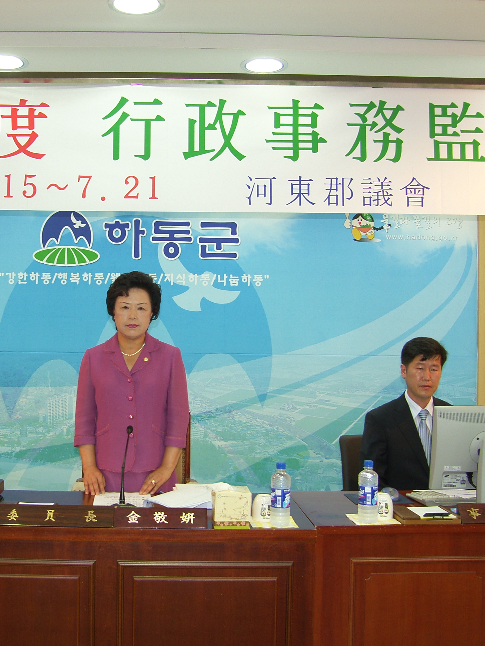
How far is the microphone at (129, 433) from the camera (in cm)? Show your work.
Edges: (129, 425), (121, 505)
True size across the line of sight ~ 28.4 cm
Size in pixels = sqrt((129 - 121)**2 + (505 - 425)**2) = 80 px
Focal length ~ 870 px
Depth = focal length * true size / size in pixels = 870 * 28.4 / 80 = 308.9 cm
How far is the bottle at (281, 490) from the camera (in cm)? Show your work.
Edges: (281, 462), (279, 527)
True size across the line of sight ~ 21.4 cm
Size in pixels = sqrt((281 - 279)**2 + (527 - 462)**2) = 65 px
Depth = focal length * true size / size in pixels = 870 * 21.4 / 65 = 286.4 cm
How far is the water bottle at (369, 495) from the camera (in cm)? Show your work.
Edges: (368, 460), (367, 523)
True size across the line of sight ~ 21.1 cm
Size in pixels = sqrt((368 - 367)**2 + (523 - 460)**2) = 63 px
Depth = focal length * true size / size in pixels = 870 * 21.1 / 63 = 291.4 cm
